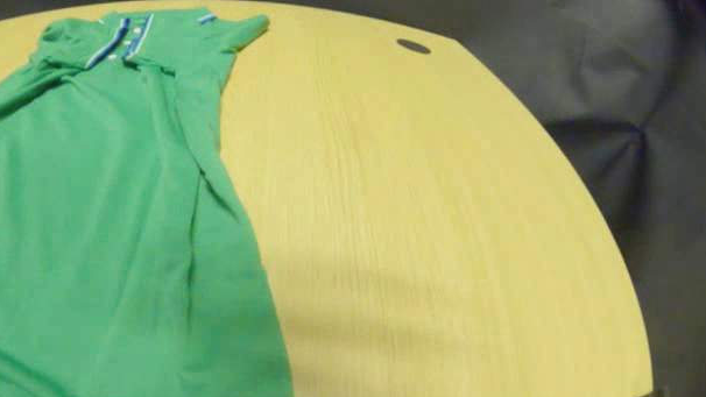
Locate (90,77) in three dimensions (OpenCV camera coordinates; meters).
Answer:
(-0.233, -0.148, 0.277)

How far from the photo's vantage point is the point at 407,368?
0.584ft

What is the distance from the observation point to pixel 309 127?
30.1 centimetres

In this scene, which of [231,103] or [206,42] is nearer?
[231,103]

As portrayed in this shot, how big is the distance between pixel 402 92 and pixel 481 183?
15.1 cm

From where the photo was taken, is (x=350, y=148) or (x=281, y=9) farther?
(x=281, y=9)

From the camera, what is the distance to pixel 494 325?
0.712 ft

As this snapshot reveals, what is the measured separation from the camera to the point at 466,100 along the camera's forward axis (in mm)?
450

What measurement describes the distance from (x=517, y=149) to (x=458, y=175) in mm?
141

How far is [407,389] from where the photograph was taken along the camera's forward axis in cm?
16.9

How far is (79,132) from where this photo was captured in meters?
0.220

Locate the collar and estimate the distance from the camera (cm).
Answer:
(127,36), 36.4 cm

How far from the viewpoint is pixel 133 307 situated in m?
0.148

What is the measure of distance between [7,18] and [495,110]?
96.6 centimetres

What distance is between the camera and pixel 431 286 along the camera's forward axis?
221 mm

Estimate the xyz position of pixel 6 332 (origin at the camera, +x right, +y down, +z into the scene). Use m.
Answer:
(-0.163, 0.069, 0.109)

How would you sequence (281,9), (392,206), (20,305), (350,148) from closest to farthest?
(20,305) → (392,206) → (350,148) → (281,9)

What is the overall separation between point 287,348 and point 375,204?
12.8 cm
